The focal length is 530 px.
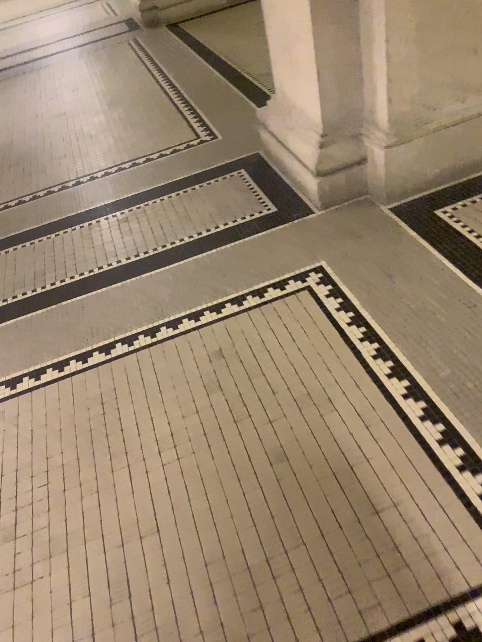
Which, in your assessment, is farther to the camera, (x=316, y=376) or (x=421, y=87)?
(x=421, y=87)

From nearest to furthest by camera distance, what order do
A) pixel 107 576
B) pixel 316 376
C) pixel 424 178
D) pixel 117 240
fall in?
pixel 107 576 → pixel 316 376 → pixel 424 178 → pixel 117 240

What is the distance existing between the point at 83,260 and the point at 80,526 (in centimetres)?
127

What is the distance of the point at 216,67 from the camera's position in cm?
404

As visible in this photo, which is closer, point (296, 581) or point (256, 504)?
point (296, 581)

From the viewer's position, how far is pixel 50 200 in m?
2.85

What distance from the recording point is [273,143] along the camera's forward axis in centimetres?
243

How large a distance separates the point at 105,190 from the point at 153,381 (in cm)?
149

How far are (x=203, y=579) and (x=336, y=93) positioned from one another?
1700 mm

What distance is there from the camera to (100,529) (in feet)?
4.30

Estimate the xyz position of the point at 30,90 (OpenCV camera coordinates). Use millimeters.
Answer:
(-1855, -1983, 4719)

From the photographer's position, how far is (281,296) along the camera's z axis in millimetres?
1835

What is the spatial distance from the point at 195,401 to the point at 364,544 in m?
0.62

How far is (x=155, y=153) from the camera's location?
10.0ft

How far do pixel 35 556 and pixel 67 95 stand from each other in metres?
3.98

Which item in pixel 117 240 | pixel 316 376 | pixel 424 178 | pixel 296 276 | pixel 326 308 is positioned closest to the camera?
pixel 316 376

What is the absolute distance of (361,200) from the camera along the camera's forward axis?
218cm

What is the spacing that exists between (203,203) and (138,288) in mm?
624

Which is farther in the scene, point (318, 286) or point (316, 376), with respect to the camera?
point (318, 286)

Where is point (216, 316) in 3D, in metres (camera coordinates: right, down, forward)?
(-0.08, 0.01, 1.83)

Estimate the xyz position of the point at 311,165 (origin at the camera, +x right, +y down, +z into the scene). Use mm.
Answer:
(298, -620, 2223)

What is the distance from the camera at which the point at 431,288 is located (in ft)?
5.62

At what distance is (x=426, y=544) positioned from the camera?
112 centimetres
